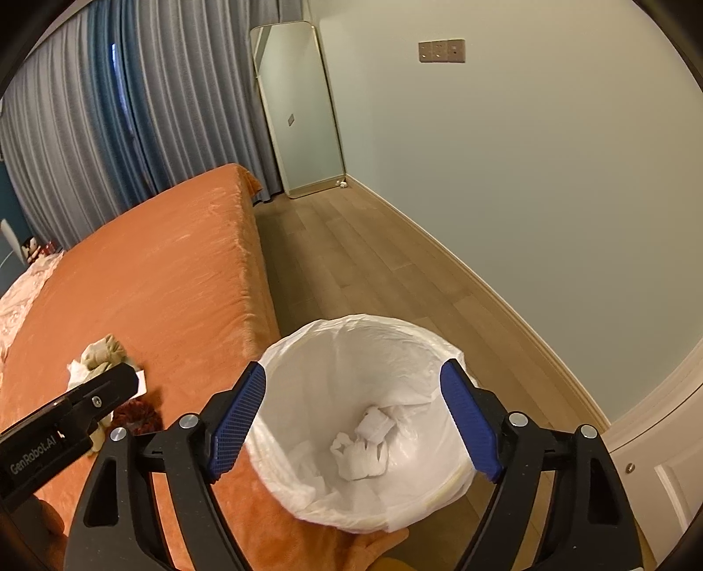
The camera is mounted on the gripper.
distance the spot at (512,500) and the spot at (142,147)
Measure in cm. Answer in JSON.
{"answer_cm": 219.7}

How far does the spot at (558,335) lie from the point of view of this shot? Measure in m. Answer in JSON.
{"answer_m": 0.685}

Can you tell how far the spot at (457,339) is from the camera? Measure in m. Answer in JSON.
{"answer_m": 0.896}

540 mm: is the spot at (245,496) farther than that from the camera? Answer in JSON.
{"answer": false}

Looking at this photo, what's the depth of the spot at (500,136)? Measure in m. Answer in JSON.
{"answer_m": 0.635}

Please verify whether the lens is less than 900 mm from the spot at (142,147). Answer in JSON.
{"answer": false}

